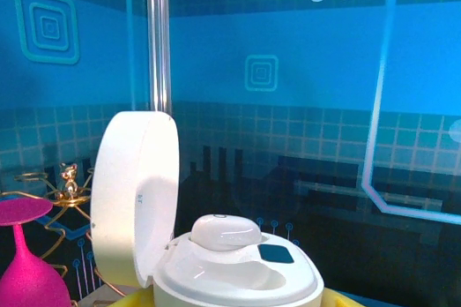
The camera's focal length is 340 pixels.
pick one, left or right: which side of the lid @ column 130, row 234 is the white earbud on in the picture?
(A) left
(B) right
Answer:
(B) right
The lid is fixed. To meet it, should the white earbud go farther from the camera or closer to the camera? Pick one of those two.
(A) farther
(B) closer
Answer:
(B) closer
